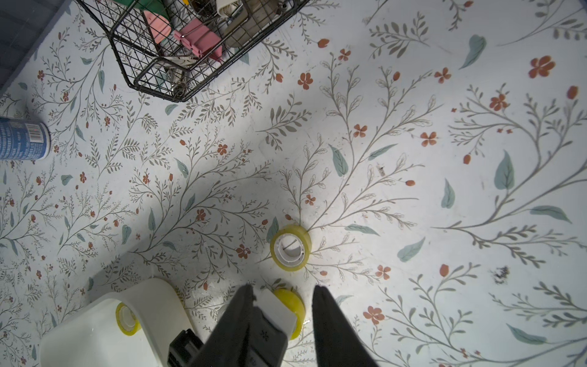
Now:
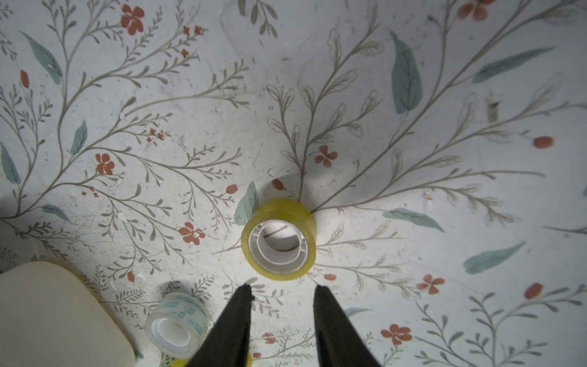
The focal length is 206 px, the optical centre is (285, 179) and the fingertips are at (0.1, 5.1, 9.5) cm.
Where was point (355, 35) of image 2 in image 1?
[314, 146]
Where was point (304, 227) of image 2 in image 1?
[301, 237]
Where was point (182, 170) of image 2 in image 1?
[239, 214]
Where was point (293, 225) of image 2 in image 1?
[298, 239]
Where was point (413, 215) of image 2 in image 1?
[360, 227]
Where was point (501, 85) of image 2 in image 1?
[381, 160]
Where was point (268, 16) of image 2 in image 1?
[278, 143]
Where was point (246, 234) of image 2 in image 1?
[272, 245]
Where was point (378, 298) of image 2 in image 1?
[355, 286]
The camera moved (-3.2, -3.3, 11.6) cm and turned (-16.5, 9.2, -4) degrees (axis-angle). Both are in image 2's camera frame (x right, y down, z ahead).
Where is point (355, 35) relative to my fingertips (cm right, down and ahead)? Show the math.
Match in image 1: (314, 146)
Lens distortion: small
Without the rotation = (314, 146) rotated by (16.5, -9.2, 4) degrees = (286, 82)
Parallax in x = 286 - 355 = -69 px
Pixels from centre = 286 - 285 = 1 px
Depth = (focal length × move right - pixels from centre × move ahead) / parallax = (206 × (-3.2) - 1 × 11.6) / (-69) = (-659.2 - 11.6) / (-69) = -670.8 / (-69) = 9.7 cm
Right of the camera ≈ 3.3 cm
Down from the camera ≈ -6.3 cm
Offset = (right, down, depth) - fingertips = (3.3, -6.3, 9.7) - (0.1, 5.1, 9.5) = (3.2, -11.4, 0.2) cm
Would the fingertips close on that exact spot? no
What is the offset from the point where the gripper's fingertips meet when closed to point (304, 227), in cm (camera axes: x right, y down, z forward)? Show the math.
Match in image 1: (301, 237)
Lens distortion: small
Without the rotation = (301, 237) rotated by (16.5, -9.2, 4) degrees = (266, 176)
Parallax in y = 176 - 227 = -51 px
Pixels from centre = 176 - 179 = -3 px
Depth = (focal length × move down - pixels from centre × move ahead) / parallax = (206 × (-3.3) - (-3) × 11.6) / (-51) = (-679.8 - (-34.8)) / (-51) = -645 / (-51) = 12.6 cm
Right of the camera = (x - centre x) × depth / focal length = (304 - 285) × 12.6 / 206 = 1.2 cm
Down from the camera = (y - centre y) × depth / focal length = (227 - 179) × 12.6 / 206 = 2.9 cm
Offset = (right, down, depth) - fingertips = (1.2, 2.9, 12.6) - (0.1, 5.1, 9.5) = (1.1, -2.2, 3.1) cm
Would the fingertips close on that exact spot? no
